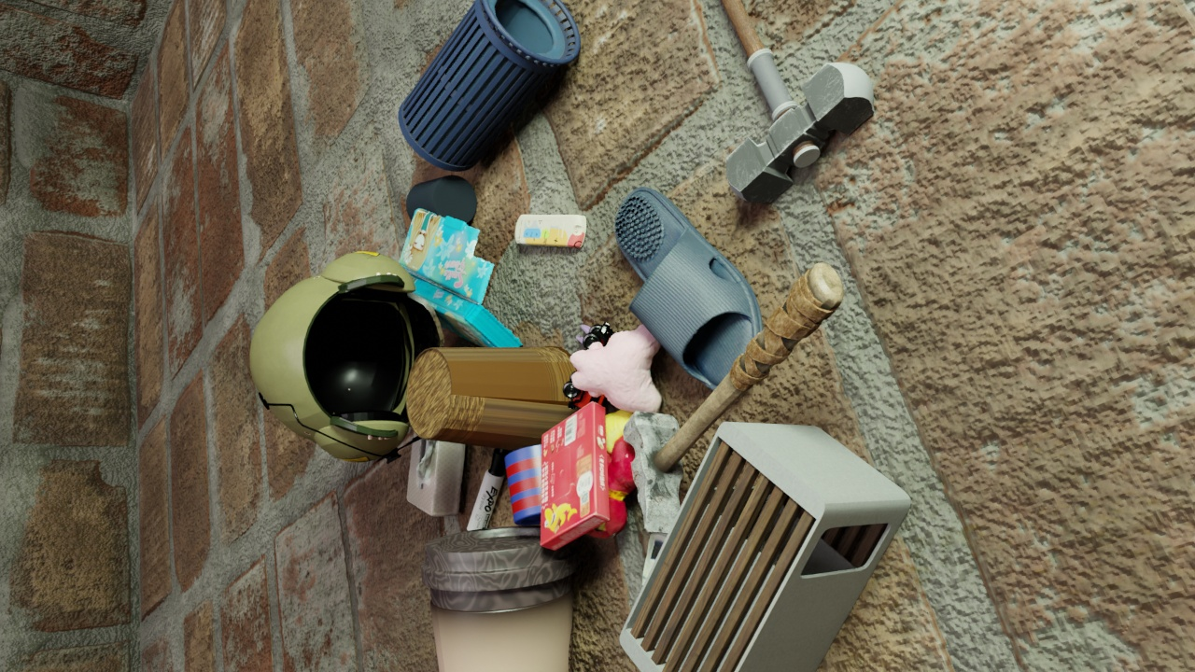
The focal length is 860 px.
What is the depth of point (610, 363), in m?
0.858
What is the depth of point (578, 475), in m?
0.876
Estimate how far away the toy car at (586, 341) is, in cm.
93.8
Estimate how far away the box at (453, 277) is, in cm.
112.7
